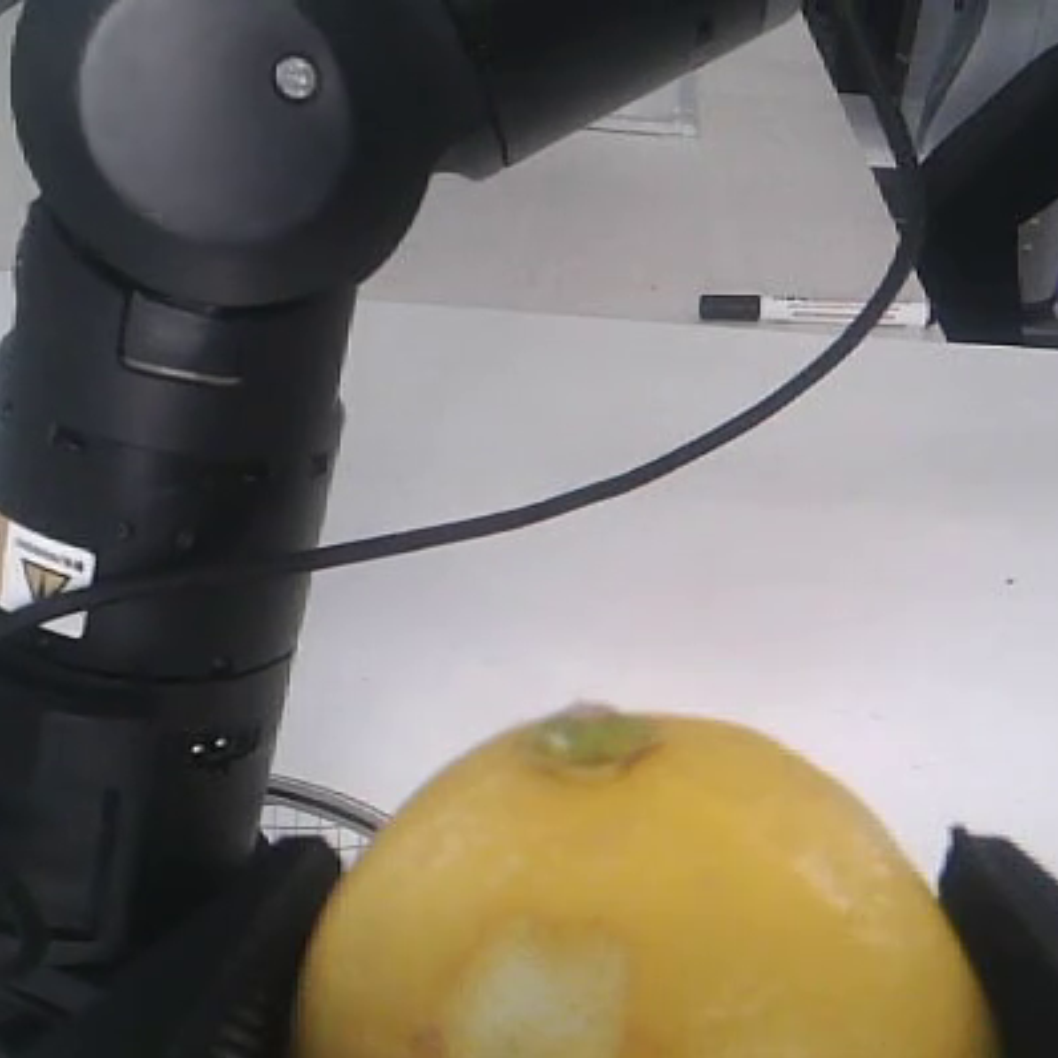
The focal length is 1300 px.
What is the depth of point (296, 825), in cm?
33.8
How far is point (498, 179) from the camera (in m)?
0.911
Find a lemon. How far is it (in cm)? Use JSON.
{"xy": [641, 995], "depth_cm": 8.1}
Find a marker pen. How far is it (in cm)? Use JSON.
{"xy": [812, 315], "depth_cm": 75.1}
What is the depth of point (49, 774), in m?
0.231
